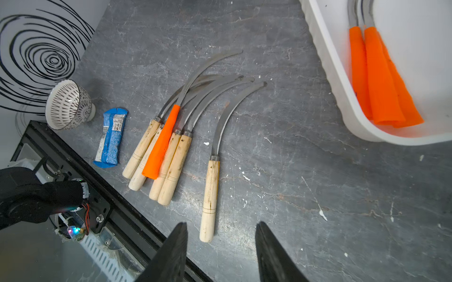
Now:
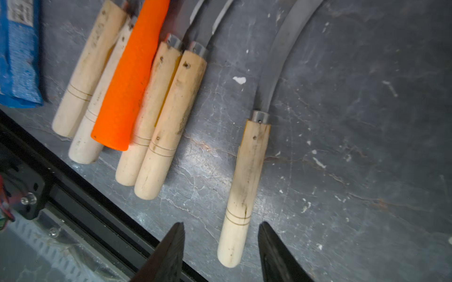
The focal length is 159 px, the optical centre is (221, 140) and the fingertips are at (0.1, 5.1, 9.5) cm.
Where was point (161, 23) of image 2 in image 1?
[173, 125]
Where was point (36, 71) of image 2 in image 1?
[117, 149]
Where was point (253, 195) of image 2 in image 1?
[214, 196]
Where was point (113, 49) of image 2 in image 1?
[153, 137]
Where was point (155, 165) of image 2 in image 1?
[168, 185]
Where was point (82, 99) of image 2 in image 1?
[138, 159]
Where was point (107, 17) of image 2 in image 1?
[152, 126]
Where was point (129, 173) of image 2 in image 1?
[156, 192]
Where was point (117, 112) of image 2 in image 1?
[153, 162]
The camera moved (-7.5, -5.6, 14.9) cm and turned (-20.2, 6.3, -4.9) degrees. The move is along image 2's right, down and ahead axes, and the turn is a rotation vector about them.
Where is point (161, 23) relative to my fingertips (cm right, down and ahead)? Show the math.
In image 1: (173, 125)
Lens distortion: small, but non-square pixels can throw off triangulation
Depth by eye ≈ 12.8 cm
Right of the camera ≈ -4.9 cm
Down from the camera ≈ -8.9 cm
From the fingertips = (right, down, depth) − fingertips = (-4.9, -8.9, 12.8) − (0.1, 5.1, 9.5) = (-5.0, -14.0, 3.3) cm
Between the fingers? no
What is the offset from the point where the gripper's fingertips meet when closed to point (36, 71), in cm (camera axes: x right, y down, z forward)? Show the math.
In image 1: (117, 149)
Lens distortion: small
Without the rotation = (117, 149) rotated by (20.2, -6.3, 4.9) degrees = (85, 78)
Shift in x = 85 − 36 = 49 px
Pixels from centre = 85 − 221 = -136 px
Depth = (focal length × move right − pixels from centre × move ahead) / shift = (159 × (-7.5) − (-136) × 14.9) / 49 = (-1192.5 − (-2026.4)) / 49 = 833.9 / 49 = 17.0 cm
Right of the camera ≈ -20.0 cm
Down from the camera ≈ -7.1 cm
From the fingertips = (right, down, depth) − fingertips = (-20.0, -7.1, 17.0) − (0.1, 5.1, 9.5) = (-20.1, -12.2, 7.5) cm
Between the fingers? no
